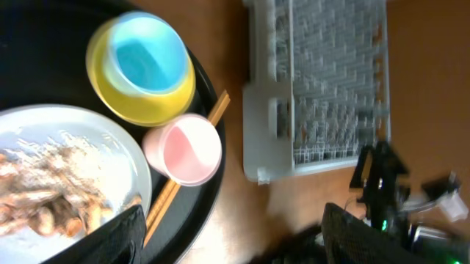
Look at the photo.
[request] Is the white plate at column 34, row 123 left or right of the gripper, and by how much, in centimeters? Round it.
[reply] 20 centimeters left
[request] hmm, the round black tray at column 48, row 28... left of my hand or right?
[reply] left
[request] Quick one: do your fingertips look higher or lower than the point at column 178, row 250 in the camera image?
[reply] higher
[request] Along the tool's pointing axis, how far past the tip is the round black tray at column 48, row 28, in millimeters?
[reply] 202 millimeters
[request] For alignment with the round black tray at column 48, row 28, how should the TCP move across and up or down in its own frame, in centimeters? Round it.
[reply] 20 centimeters left, 6 centimeters up
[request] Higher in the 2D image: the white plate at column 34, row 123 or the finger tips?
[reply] the white plate at column 34, row 123
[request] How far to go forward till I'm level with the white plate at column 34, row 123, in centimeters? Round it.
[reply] 14 centimeters
